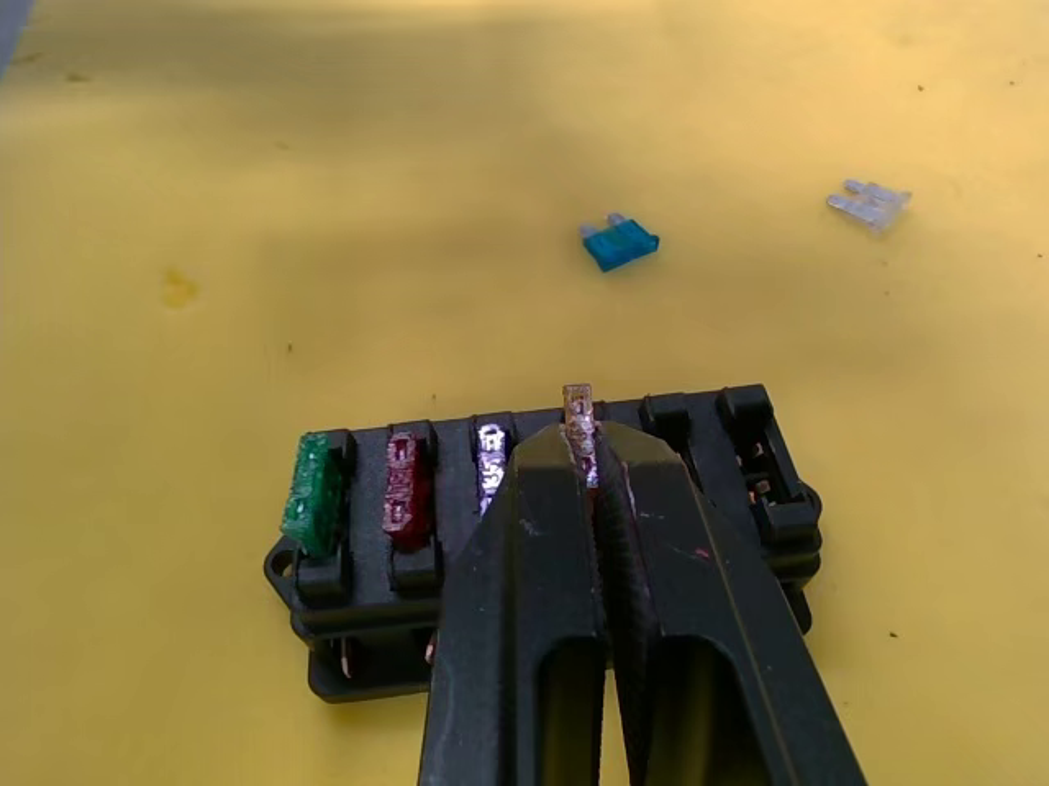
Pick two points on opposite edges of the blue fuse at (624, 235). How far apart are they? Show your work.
True size ≈ 1.8 cm
Opposite edges: (588, 251), (644, 227)
Size in the image = √((644 - 588)² + (251 - 227)²) = 61 px
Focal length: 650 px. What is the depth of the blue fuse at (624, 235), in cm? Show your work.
Depth = focal length · true size / size in the image = 650 · 1.8 / 61 = 19.2 cm
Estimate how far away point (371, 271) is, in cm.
17.9
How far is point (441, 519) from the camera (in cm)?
11.4
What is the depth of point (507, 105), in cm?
22.2
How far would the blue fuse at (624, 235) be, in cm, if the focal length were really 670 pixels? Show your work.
Depth = focal length · true size / size in the image = 670 · 1.8 / 61 = 19.8 cm
